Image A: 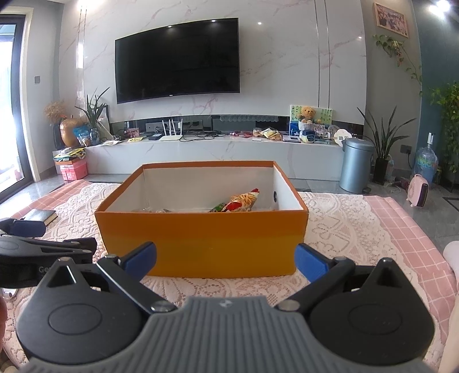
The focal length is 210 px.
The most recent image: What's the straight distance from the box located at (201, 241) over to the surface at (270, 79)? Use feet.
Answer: About 5.6 ft.
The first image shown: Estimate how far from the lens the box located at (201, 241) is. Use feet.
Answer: About 0.9 ft.
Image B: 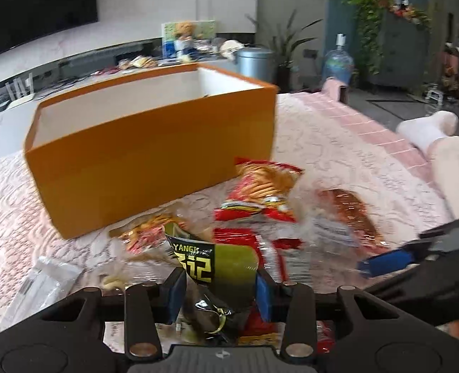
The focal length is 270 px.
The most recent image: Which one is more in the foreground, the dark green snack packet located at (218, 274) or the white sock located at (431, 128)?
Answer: The dark green snack packet.
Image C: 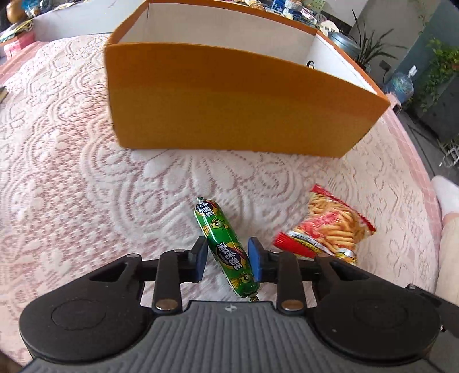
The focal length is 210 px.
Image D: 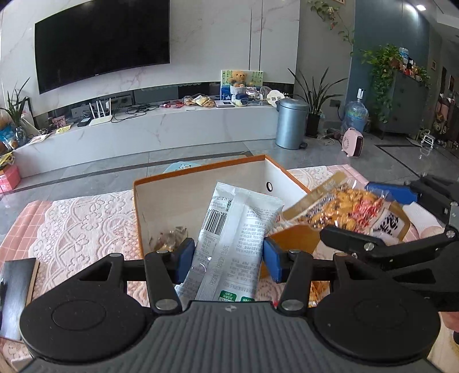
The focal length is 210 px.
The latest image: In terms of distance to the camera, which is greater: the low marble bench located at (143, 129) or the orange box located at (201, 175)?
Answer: The low marble bench.
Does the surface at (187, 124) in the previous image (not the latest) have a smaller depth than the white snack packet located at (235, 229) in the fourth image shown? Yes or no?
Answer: No.
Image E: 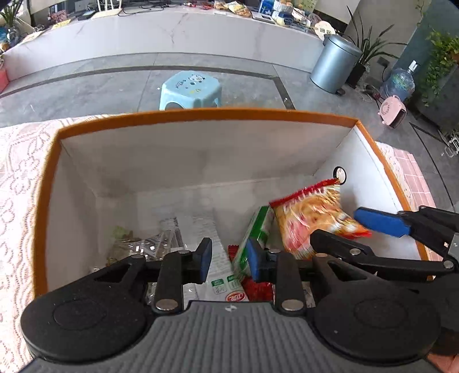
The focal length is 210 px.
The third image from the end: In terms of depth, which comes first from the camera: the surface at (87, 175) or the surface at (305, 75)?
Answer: The surface at (305, 75).
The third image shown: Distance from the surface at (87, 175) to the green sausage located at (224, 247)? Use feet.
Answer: About 0.5 ft.
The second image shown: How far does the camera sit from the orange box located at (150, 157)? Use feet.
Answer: About 0.8 ft.
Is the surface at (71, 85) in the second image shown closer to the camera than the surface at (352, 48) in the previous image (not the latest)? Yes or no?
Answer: Yes.
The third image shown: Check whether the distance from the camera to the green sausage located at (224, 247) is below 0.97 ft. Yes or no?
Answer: Yes.
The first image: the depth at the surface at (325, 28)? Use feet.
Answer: About 4.3 ft.
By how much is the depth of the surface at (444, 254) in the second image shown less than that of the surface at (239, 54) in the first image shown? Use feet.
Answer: 4.4 ft.
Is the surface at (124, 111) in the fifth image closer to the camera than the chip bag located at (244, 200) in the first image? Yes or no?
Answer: No.
